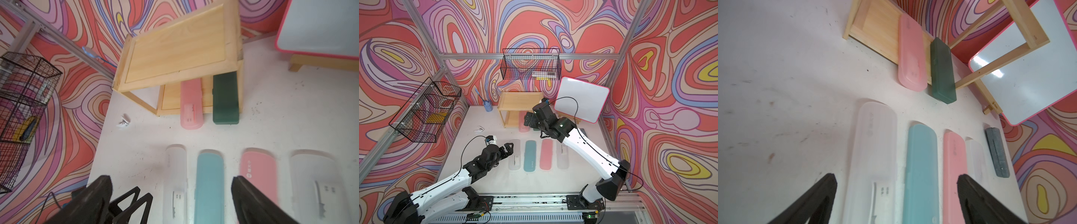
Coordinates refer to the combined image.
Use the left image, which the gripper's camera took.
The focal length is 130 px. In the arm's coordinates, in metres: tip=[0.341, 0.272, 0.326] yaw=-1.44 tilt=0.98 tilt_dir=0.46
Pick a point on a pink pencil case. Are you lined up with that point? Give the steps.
Pink pencil case: pixel (191, 102)
Spot straight below the gripper: (222, 177)
Offset right in the picture ≈ -0.067 m
Offset up in the picture ≈ 0.215 m
Picture right, in the arm's axes = (cos(yaw), sin(yaw)) = (cos(-1.44), sin(-1.44)) = (0.130, -0.991)
Picture up, in the arm's axes = (-sin(yaw), cos(yaw)) = (0.991, 0.130)
Move = offset right × picture right + offset up × picture up = -0.067 × (0.130, -0.991) + 0.215 × (0.991, 0.130) = (0.204, 0.094) m
Goal = tip + move = (0.341, 0.272) + (0.204, 0.094) = (0.545, 0.366) m
Distance to move = √(0.204² + 0.094²) = 0.225 m
Lined up (within 0.02 m)? 0.225 ≥ 0.02, so no
